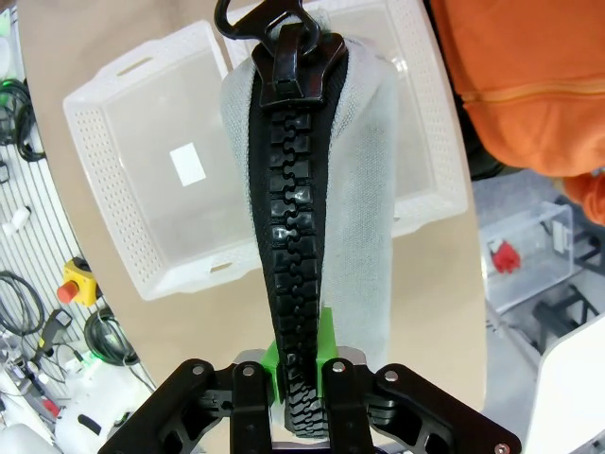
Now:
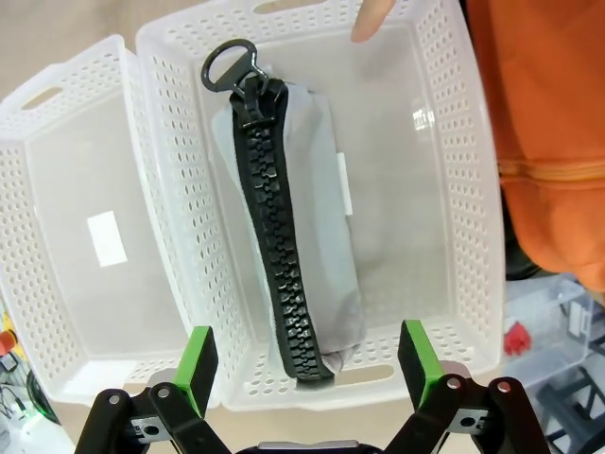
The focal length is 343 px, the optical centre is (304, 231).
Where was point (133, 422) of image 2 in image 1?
on the gripper
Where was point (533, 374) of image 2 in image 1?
[526, 291]
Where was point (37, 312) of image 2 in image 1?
[129, 231]
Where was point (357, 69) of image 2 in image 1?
[354, 35]
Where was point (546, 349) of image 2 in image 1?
[536, 267]
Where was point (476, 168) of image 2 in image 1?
[433, 87]
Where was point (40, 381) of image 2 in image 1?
[136, 285]
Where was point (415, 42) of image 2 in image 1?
[389, 15]
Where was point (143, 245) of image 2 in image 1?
[218, 163]
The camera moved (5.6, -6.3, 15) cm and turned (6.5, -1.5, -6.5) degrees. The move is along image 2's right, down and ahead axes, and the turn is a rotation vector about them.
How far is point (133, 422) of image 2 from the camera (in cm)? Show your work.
Same point in image 1: it moves with the camera, so can't triangulate
Estimated depth ≈ 8.3 cm
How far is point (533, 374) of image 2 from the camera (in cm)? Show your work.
Same point in image 1: (526, 291)
Lens distortion: too large to triangulate
Estimated depth ≈ 112.2 cm
